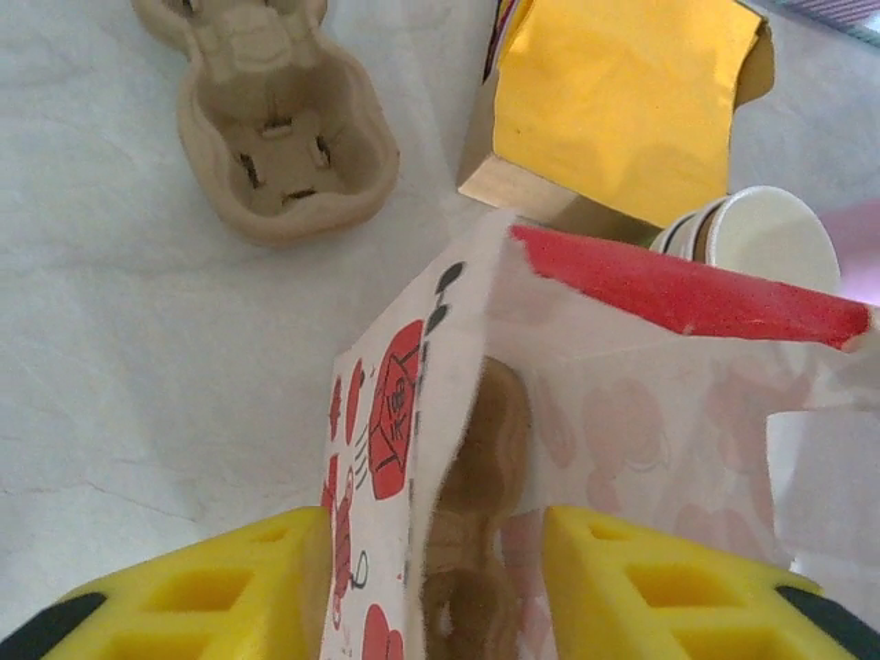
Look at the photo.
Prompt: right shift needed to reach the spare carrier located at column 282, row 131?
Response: no

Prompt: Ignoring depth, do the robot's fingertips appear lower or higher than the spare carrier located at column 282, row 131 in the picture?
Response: lower

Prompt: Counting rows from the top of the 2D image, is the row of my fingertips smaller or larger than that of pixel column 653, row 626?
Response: smaller

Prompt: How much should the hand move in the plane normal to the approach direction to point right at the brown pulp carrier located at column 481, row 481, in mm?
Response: right 29 / down 146

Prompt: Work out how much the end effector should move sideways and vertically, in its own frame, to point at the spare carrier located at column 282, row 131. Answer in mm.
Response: left 89 / up 39

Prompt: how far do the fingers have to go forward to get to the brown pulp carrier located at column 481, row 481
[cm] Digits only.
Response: 17.9

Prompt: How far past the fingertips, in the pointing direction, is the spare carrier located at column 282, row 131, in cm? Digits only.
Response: 27.1

